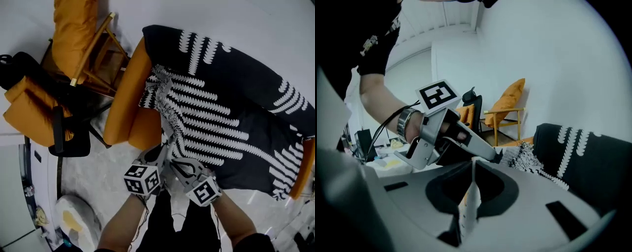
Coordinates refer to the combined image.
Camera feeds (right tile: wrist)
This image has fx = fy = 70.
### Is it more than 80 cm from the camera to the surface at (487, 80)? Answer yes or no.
yes

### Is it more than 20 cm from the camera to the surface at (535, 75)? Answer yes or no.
yes

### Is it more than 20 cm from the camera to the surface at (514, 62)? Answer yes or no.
yes

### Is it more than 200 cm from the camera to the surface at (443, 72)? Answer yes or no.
no

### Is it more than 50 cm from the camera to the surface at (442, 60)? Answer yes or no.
yes

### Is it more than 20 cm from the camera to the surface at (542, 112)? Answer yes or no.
yes

